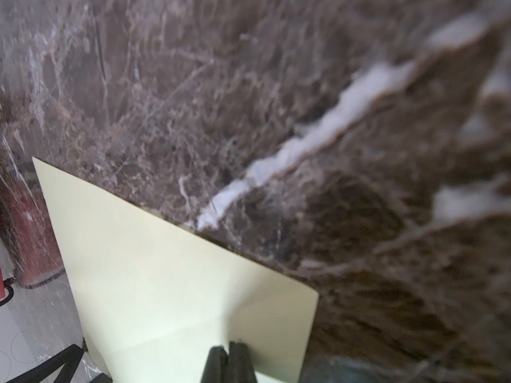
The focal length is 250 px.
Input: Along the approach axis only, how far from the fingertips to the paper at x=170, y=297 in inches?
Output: approximately 0.9 in
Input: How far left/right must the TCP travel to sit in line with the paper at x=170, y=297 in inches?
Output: 1.1 in left
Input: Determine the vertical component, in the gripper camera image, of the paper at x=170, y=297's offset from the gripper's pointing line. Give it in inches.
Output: 0.2 in up
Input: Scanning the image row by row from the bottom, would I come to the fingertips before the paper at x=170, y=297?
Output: yes
